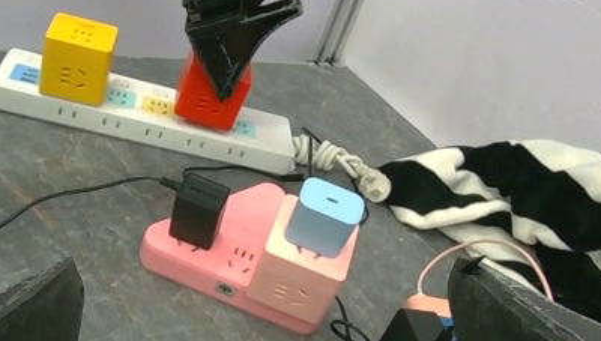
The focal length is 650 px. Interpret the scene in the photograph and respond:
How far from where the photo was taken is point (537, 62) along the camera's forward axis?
0.796 m

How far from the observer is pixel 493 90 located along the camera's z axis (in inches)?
33.17

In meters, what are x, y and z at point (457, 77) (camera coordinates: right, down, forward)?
(0.209, -0.124, 0.885)

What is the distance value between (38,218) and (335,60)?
0.656 metres

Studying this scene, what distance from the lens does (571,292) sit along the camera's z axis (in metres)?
0.607

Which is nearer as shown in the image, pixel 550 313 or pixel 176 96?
pixel 550 313

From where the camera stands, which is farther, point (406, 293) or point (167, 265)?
point (406, 293)

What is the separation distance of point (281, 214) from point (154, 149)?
0.227 meters

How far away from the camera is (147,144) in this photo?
64.1 cm

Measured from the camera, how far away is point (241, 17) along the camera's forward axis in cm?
54.3

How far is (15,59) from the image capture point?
0.628 m

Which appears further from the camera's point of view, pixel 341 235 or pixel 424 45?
pixel 424 45

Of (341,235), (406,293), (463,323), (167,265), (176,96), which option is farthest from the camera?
(176,96)

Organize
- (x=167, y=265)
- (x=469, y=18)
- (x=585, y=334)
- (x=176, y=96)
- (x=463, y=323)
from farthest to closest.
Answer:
(x=469, y=18) > (x=176, y=96) > (x=167, y=265) > (x=463, y=323) > (x=585, y=334)

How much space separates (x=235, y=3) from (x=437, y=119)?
0.446 m

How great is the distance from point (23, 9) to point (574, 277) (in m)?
0.672

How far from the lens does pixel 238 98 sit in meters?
0.620

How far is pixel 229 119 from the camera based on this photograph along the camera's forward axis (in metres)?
0.637

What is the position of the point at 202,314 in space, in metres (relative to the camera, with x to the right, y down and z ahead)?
(-0.074, 0.108, 0.480)

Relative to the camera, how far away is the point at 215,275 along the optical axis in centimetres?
48.3

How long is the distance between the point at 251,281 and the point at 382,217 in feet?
0.823

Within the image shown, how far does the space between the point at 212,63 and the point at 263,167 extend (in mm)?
138

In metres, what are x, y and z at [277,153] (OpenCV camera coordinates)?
(-0.025, -0.016, 0.666)
